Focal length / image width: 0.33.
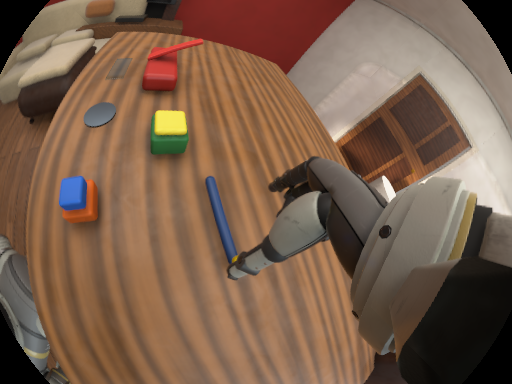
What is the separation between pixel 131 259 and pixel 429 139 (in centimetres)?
270.2

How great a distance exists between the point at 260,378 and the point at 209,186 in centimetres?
32.5

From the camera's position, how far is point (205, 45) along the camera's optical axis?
51.7 centimetres

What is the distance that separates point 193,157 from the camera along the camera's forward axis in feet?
0.886

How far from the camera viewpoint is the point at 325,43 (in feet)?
7.068

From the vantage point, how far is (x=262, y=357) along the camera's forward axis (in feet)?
0.563

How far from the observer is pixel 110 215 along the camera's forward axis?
0.164 metres

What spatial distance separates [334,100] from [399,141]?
1290 mm

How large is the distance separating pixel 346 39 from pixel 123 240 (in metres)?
3.650

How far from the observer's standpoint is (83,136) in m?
0.169

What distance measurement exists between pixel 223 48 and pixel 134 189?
0.764 meters

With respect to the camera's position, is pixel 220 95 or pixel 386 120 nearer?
pixel 220 95

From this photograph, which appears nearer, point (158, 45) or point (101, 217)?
point (101, 217)

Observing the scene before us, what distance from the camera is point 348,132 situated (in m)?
2.261

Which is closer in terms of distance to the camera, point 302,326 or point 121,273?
point 121,273

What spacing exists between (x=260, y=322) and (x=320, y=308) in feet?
0.452

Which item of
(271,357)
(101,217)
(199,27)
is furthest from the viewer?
(199,27)

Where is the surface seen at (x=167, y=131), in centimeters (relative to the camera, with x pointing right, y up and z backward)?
(-12.5, 8.6, -20.7)

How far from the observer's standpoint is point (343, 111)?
2289 millimetres

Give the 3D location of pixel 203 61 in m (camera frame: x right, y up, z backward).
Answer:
(-0.178, 0.442, -0.437)

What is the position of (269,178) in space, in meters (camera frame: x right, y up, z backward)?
(0.027, 0.027, -0.339)

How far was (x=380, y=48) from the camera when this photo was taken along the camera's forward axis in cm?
142.5

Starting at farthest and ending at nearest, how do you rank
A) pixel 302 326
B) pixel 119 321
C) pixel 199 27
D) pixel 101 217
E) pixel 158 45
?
pixel 199 27
pixel 158 45
pixel 302 326
pixel 101 217
pixel 119 321
